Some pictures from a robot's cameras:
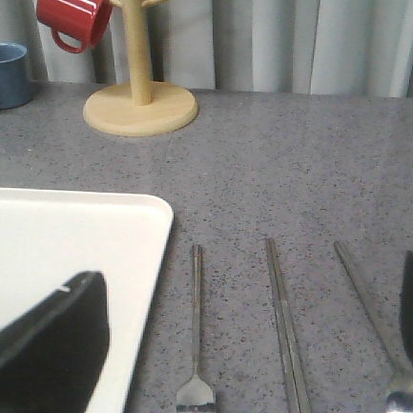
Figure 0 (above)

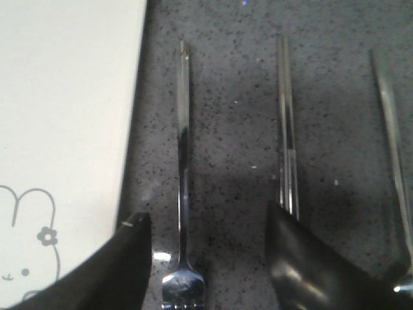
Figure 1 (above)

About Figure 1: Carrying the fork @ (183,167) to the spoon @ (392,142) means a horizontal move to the right in the frame.
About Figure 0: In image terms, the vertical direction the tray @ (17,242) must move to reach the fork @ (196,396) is down.
